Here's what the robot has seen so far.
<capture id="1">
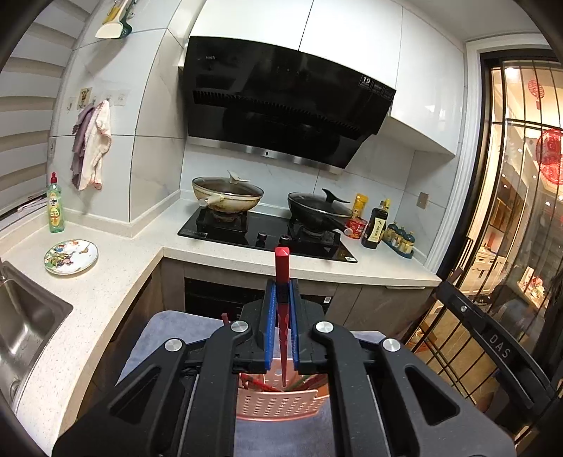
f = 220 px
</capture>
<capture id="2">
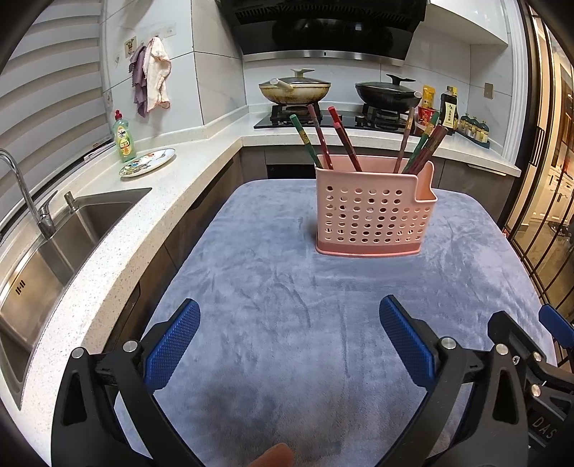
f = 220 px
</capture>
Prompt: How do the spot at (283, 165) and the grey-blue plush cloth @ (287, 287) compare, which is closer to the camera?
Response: The grey-blue plush cloth @ (287, 287)

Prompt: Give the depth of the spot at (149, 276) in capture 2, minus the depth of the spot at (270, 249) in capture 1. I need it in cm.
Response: -52.0 cm

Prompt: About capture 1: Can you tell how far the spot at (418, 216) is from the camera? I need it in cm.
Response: 116.4 cm

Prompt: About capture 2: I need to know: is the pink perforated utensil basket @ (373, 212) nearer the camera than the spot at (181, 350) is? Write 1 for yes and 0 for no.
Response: 0

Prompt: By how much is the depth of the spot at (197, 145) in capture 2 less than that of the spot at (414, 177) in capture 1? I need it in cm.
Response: 54.9 cm

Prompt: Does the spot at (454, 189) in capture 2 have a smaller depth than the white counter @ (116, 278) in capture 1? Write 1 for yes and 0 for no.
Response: 0

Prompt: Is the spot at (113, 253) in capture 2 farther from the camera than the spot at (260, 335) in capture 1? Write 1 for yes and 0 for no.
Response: 1

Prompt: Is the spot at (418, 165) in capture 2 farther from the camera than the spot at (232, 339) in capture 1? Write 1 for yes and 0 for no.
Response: 1

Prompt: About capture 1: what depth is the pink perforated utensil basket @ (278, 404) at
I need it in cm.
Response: 25.3 cm

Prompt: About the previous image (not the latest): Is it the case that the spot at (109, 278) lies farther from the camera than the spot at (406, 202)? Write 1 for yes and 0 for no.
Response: 0

